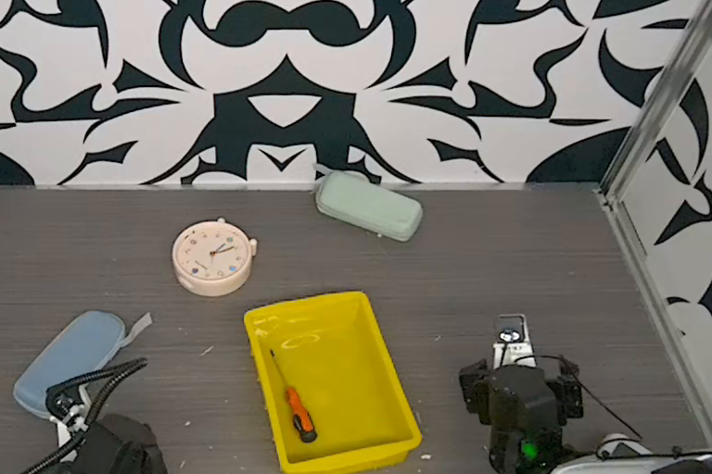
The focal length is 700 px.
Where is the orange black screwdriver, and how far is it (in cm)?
(306, 428), 92.4 cm
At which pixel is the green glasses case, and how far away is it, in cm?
(399, 216), 116.4 cm
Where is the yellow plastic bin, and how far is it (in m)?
(334, 352), 1.004 m
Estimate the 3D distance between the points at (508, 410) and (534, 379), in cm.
4.3
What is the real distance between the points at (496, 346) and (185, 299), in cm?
47.6
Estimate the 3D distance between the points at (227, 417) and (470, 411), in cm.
32.6
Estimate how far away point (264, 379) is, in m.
0.92
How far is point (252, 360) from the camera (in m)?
0.95
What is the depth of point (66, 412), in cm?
72.9
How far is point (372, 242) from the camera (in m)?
1.17
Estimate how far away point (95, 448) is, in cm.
64.6
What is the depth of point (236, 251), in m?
1.11
